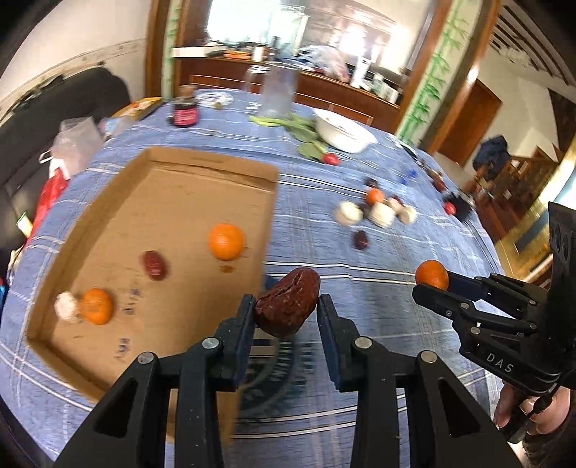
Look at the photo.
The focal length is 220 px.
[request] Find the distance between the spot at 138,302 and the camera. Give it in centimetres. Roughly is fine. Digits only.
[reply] 16
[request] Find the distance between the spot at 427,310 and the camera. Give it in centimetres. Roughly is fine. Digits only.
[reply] 24
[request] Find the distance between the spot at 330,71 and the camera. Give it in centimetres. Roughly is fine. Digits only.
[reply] 77
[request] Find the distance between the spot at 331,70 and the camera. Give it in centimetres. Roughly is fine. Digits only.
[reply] 77
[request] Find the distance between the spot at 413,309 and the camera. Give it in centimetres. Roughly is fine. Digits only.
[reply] 24
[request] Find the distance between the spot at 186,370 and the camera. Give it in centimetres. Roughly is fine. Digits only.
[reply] 6
